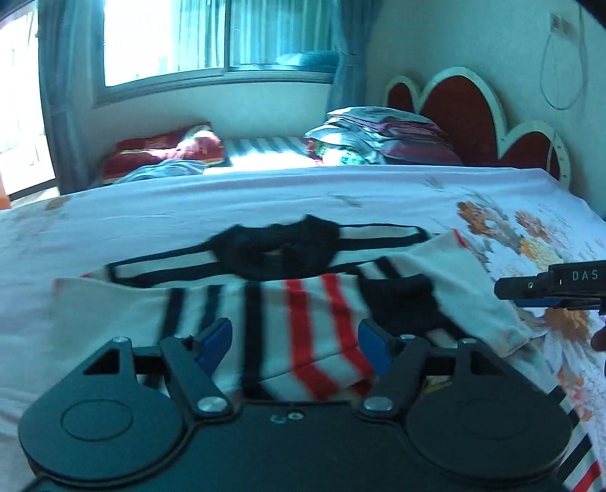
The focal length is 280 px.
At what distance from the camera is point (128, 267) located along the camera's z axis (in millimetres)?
269

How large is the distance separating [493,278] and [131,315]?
0.420 metres

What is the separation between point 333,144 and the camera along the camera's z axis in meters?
1.271

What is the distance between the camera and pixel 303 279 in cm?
27.0

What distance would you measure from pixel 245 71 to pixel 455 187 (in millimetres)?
1588

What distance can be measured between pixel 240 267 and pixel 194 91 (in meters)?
1.671

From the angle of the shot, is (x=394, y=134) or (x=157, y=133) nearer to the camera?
(x=394, y=134)

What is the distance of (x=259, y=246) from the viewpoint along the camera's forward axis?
317 millimetres

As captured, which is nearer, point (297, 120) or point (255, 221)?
point (255, 221)

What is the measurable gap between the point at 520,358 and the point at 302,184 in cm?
40.8

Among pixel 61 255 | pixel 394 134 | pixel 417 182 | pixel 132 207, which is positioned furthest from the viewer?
pixel 394 134

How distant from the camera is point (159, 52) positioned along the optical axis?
134.9cm

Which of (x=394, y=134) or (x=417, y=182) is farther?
(x=394, y=134)

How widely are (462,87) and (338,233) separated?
1.440 metres

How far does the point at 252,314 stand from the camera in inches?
8.95

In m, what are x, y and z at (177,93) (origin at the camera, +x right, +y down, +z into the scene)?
(-0.744, -1.016, 1.427)

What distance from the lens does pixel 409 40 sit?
1433 mm

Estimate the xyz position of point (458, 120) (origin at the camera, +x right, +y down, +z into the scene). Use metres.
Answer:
(0.884, -0.748, 1.236)

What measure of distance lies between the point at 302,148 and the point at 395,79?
3.032 feet

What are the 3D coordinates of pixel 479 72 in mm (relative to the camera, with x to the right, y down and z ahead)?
(999, -1009, 1052)

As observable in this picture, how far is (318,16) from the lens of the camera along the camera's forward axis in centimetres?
146.2

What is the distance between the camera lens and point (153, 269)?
0.901ft

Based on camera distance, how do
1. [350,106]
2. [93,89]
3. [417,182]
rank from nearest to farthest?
[417,182] < [93,89] < [350,106]
